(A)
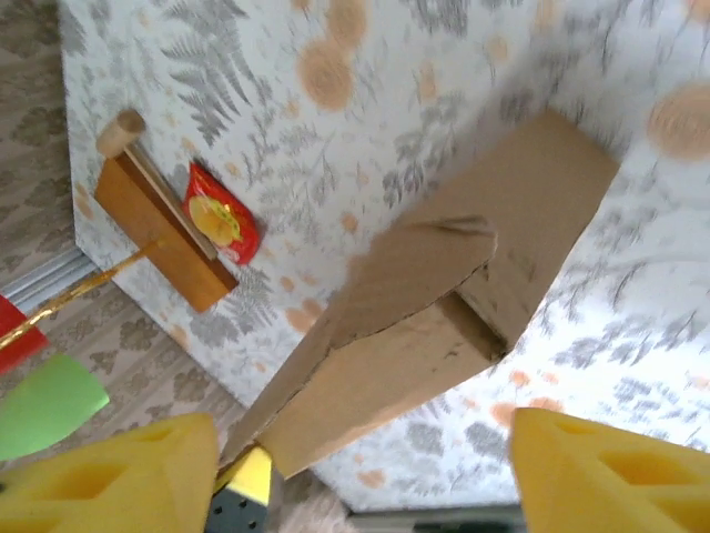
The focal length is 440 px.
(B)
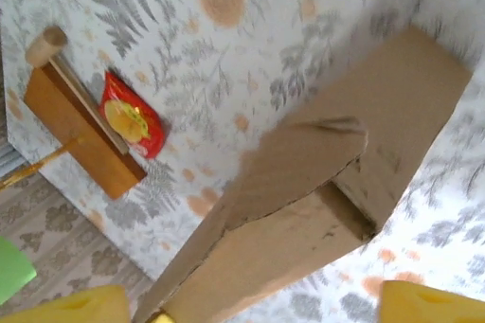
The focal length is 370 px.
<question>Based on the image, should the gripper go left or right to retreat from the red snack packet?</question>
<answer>Right</answer>
